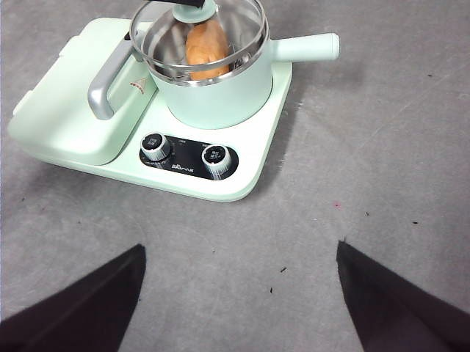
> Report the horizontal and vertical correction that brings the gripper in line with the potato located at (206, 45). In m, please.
Left by 0.040 m and up by 0.073 m.
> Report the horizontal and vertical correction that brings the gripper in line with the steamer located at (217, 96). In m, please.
Left by 0.028 m and up by 0.018 m.
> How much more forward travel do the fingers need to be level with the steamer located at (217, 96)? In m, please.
0.289 m.
